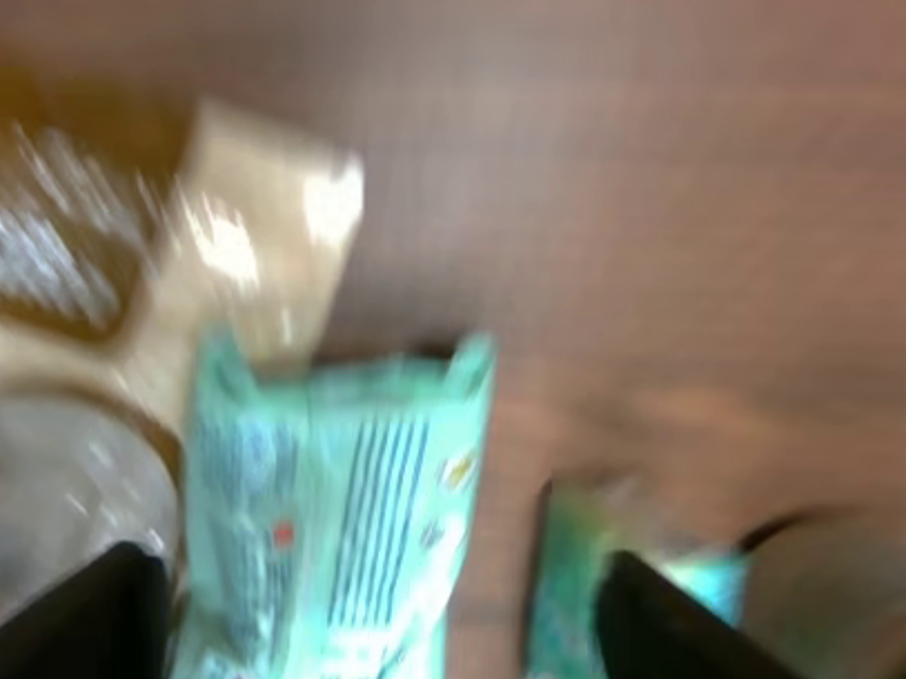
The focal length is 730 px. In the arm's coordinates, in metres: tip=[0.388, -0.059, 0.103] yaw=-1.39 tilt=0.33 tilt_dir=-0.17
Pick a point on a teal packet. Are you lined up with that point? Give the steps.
Teal packet: pixel (332, 455)
Going straight down, the gripper lands at: (334, 424)
Offset right in the image ≈ 0.001 m
Offset up in the image ≈ -0.008 m
Image right, in the arm's axes = (cos(yaw), sin(yaw)) = (cos(-1.39), sin(-1.39)) = (0.180, -0.984)
Image up, in the arm's axes = (-sin(yaw), cos(yaw)) = (0.984, 0.180)
Move = offset right × image right + offset up × image up = 0.001 × (0.180, -0.984) + (-0.008) × (0.984, 0.180) = (-0.008, -0.002) m
Target = tip + move = (0.388, -0.059) + (-0.008, -0.002) = (0.380, -0.061) m
Distance to move = √((-0.008)² + (-0.002)²) = 0.008 m
Lined up (within 0.02 m)? 0.008 < 0.02, so yes
